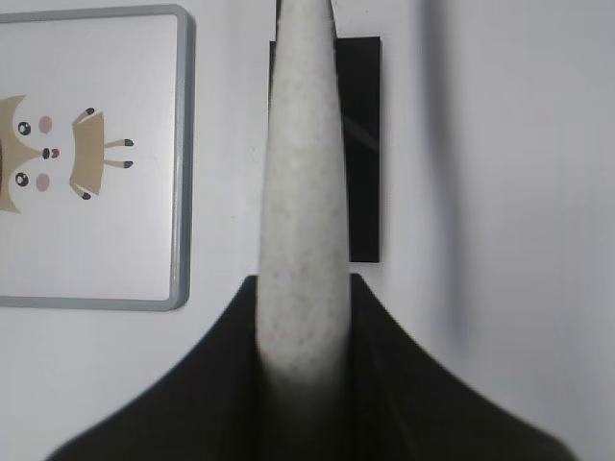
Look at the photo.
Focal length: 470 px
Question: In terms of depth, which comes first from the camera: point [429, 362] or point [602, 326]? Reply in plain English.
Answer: Looking at point [429, 362] and point [602, 326], the camera sits closer to point [429, 362].

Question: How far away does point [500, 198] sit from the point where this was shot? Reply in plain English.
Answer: Point [500, 198] is at a depth of 321 mm.

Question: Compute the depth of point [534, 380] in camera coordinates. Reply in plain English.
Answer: Looking through the camera, point [534, 380] is about 314 mm away.

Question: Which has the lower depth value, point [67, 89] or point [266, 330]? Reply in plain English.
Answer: Of point [67, 89] and point [266, 330], the one in front from the camera's view is point [266, 330].

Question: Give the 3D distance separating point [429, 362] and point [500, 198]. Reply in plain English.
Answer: The distance of point [429, 362] from point [500, 198] is about 268 mm.

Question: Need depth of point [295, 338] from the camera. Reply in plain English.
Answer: The image puts point [295, 338] at a depth of 86 mm.

